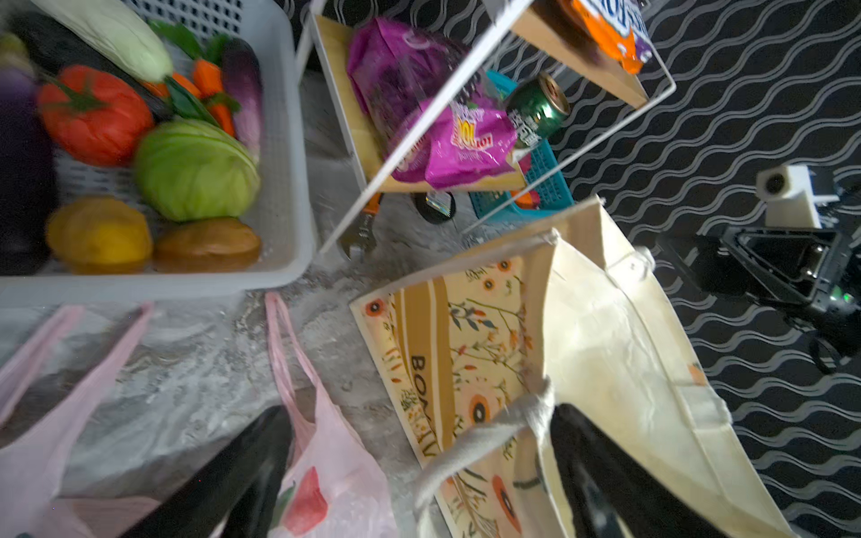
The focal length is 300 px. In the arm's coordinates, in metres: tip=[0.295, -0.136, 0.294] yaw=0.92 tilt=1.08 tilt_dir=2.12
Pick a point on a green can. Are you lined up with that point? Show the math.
Green can: at (536, 103)
Going straight down, the gripper lands at: (258, 430)
Offset right in the picture ~ 0.160 m
Offset up in the picture ~ 0.285 m
Picture right, in the arm's axes = (cos(yaw), sin(yaw)) = (cos(0.92), sin(0.92)) = (0.606, 0.796)
Picture up, in the arm's axes = (-sin(yaw), cos(yaw)) = (-0.796, 0.606)
Move = offset right * picture right + offset up * picture up = 0.160 * (0.606, 0.796) + 0.285 * (-0.796, 0.606) = (-0.130, 0.300) m
Goal = tip + move = (0.295, -0.136) + (-0.130, 0.300) = (0.165, 0.164) m
Distance to move = sqrt((-0.130)**2 + 0.300**2) = 0.327 m
Lined up (within 0.02 m)? 0.327 >= 0.02, so no
